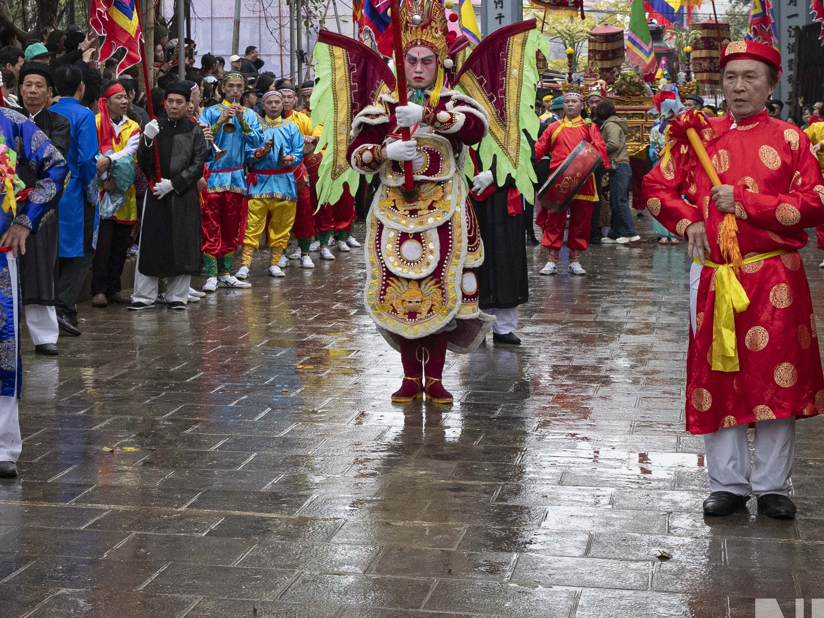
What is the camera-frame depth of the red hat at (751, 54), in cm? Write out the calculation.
Opposite edges: (721, 49), (781, 64)
Real size across the view ≈ 23.1 cm
Apparent size = √((781 − 721)² + (64 − 49)²) = 62 px
Focal length ≈ 1620 px
Depth = focal length × real size ÷ apparent size = 1620 × 23.1 ÷ 62 = 603.6 cm
